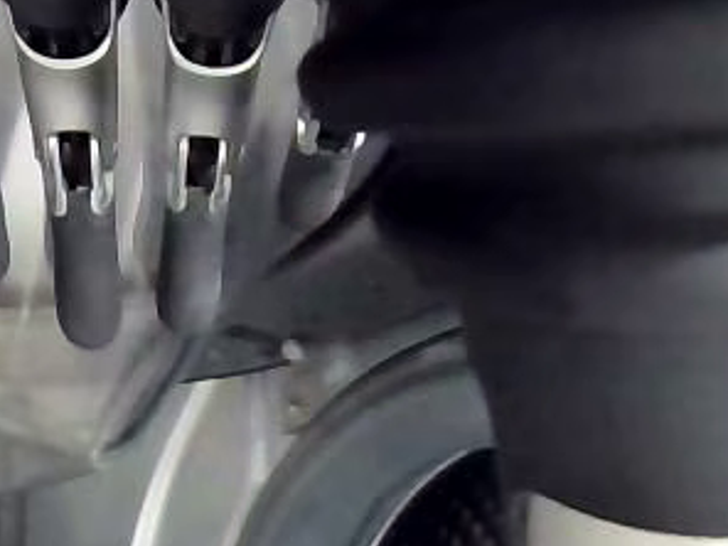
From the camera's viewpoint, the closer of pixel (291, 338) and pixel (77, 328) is pixel (77, 328).
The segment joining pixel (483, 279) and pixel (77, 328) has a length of 114 mm.
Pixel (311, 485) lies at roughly 385 mm from the camera.
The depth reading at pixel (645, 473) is 69 mm.
